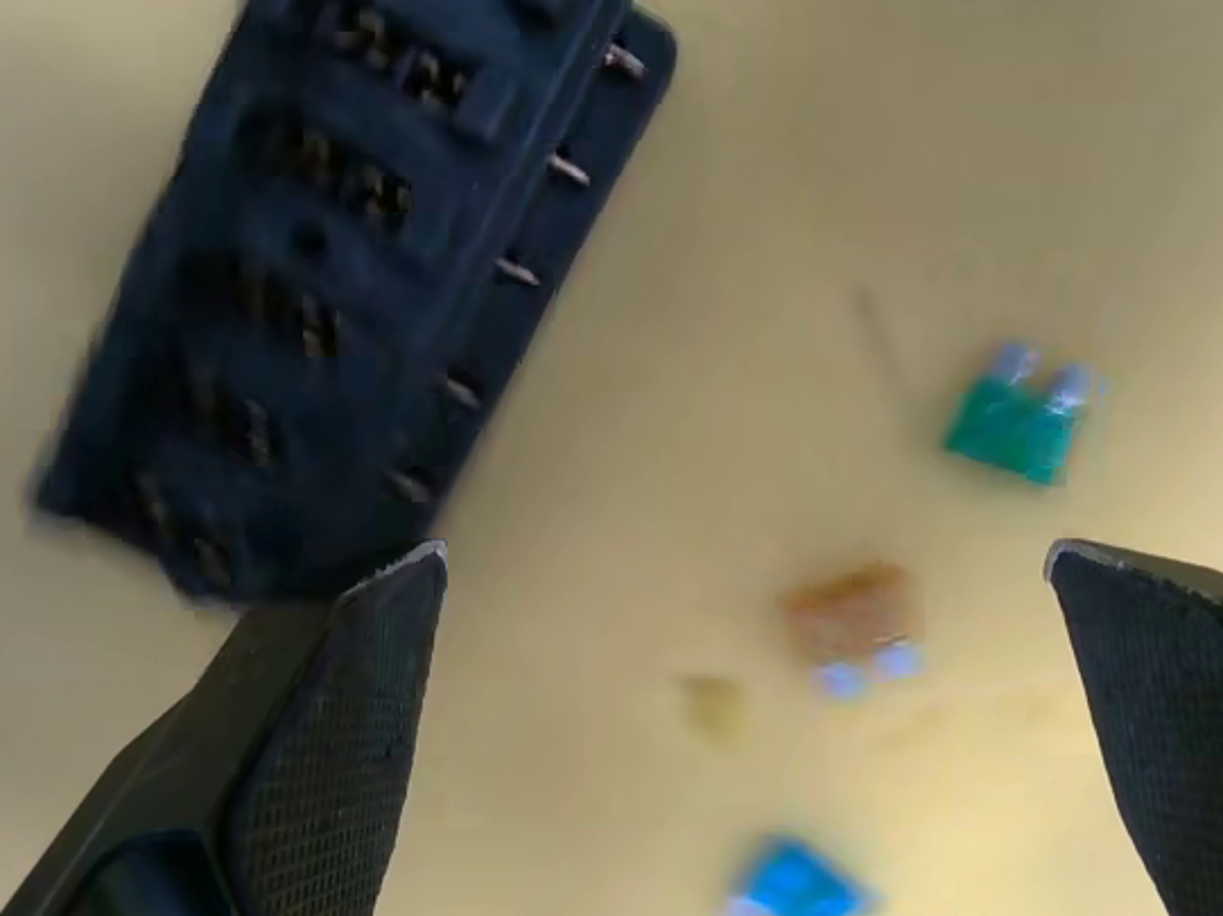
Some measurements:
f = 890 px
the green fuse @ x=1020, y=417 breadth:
1.7 centimeters
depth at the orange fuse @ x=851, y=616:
13.0 centimeters
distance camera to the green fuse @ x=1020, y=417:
12.6 centimeters
